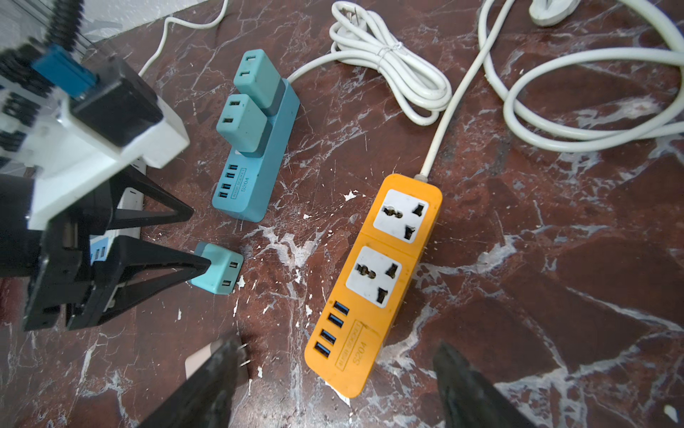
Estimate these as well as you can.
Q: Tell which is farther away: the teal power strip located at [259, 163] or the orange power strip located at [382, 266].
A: The teal power strip, I'd say.
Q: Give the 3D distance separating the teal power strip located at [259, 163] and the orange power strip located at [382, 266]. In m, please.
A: It's about 0.164 metres.
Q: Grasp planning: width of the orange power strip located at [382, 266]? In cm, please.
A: About 5.0 centimetres, judging by the image.
